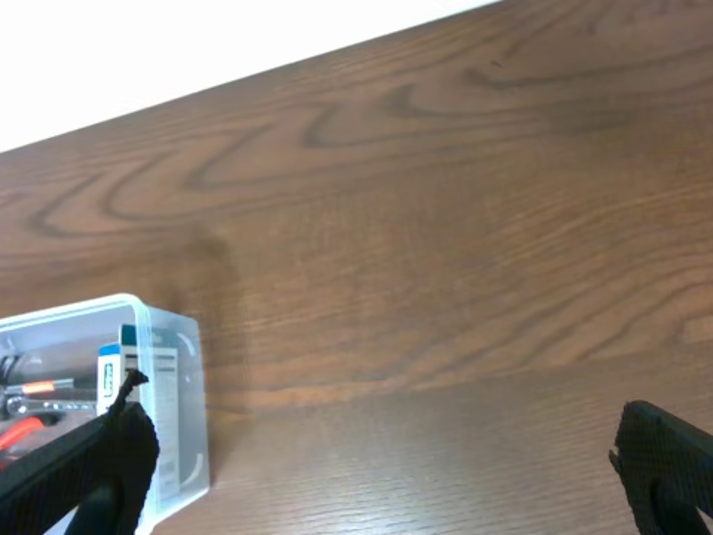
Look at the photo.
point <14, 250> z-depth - 56.5 cm
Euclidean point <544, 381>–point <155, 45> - 45.9 cm
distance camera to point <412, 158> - 45.4 cm
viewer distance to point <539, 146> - 42.2 cm
